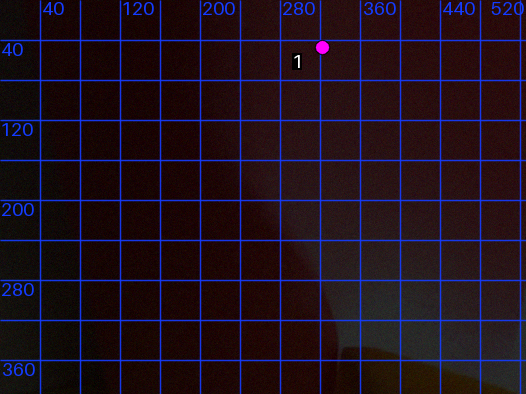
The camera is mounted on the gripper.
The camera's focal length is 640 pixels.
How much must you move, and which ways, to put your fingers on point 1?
Right 1.2 cm, up 5.1 cm and back 0.3 cm
